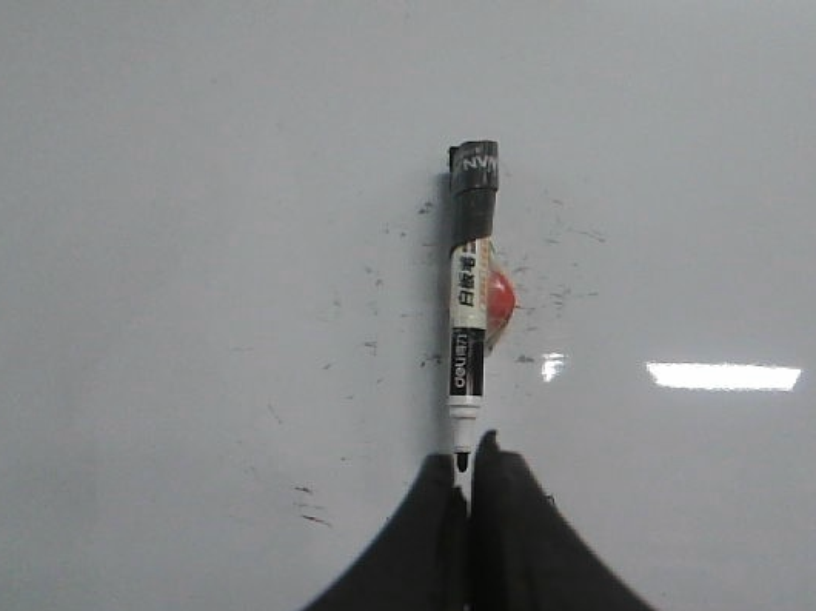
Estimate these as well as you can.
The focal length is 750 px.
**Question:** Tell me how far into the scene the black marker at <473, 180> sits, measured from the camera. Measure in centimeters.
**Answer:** 31.4 cm

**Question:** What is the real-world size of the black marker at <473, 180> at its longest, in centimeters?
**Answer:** 13.2 cm

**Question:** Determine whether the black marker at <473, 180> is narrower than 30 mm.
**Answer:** yes

